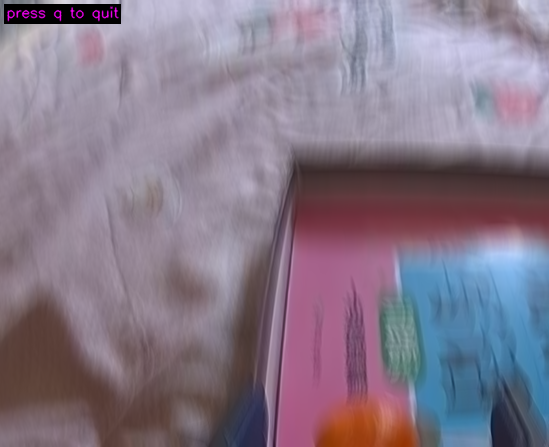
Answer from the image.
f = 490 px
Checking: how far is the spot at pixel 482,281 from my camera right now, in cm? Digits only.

24.0

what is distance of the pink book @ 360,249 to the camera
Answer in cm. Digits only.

27.0

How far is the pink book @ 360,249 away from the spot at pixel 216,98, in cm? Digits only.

21.1

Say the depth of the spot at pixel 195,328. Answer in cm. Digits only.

22.6

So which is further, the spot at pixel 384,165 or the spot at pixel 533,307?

spot at pixel 384,165

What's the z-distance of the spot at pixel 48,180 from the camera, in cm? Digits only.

32.5

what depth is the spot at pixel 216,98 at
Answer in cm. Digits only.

41.0

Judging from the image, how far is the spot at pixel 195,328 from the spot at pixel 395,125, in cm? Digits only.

23.9

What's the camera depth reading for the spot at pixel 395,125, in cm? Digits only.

37.9

